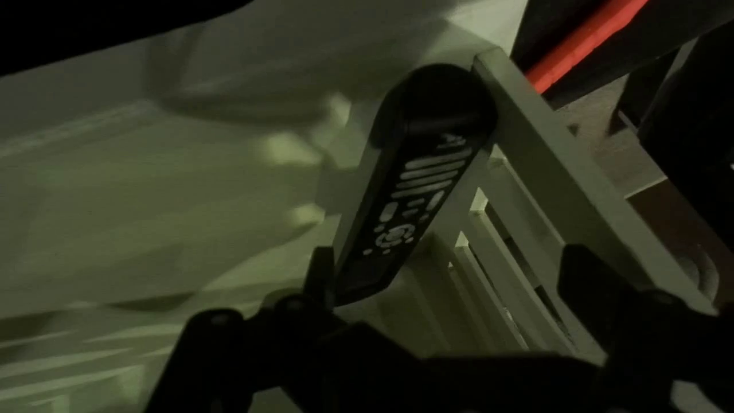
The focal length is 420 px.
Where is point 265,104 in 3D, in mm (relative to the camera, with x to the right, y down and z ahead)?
(-40, -40, 162)

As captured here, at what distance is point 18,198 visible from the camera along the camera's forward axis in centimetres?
15.2

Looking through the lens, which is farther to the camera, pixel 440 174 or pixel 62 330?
pixel 62 330

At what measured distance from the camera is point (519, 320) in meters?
0.255

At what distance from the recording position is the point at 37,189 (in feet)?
0.499

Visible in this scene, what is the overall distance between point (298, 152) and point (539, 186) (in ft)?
0.353

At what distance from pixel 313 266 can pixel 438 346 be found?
0.232m

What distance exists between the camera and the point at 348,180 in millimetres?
229

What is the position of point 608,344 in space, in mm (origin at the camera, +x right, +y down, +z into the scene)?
(74, 42, 130)

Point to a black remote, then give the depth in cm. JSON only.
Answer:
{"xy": [410, 184], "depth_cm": 20.4}

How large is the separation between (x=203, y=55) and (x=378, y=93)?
0.071 metres

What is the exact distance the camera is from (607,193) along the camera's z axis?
0.157m

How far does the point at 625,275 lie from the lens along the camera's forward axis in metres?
0.154

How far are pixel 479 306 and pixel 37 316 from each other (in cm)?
27.3

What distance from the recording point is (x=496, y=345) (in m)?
0.304

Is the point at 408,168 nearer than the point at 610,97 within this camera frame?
Yes

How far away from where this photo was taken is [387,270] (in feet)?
1.011

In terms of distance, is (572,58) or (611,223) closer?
(611,223)
